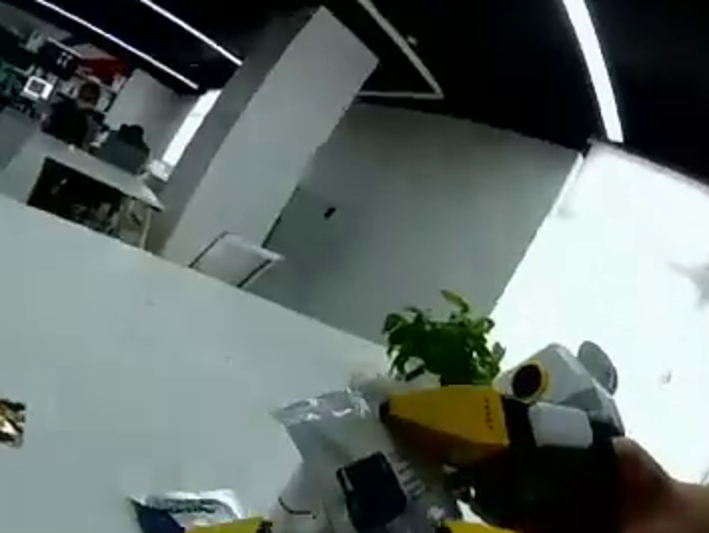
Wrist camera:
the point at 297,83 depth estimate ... 2.93m
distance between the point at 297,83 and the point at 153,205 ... 1.38m
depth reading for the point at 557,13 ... 2.01m
